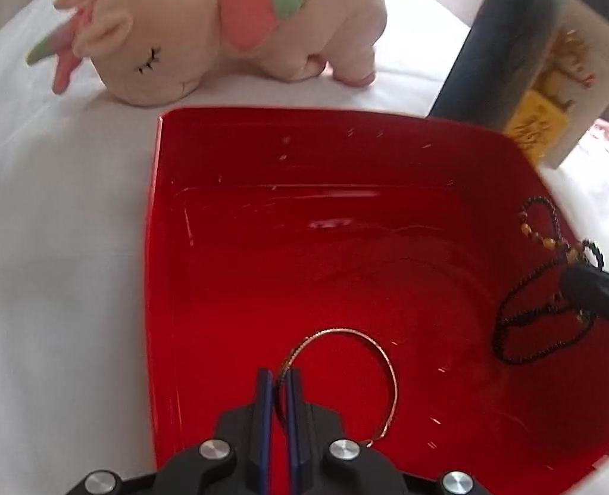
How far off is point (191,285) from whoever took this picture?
about 19.7 cm
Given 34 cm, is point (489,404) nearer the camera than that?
yes
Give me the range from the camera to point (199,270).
about 20.3 cm
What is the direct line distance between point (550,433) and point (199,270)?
about 25.8 cm
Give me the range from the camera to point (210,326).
about 18.5 cm
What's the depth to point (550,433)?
about 18.6 cm
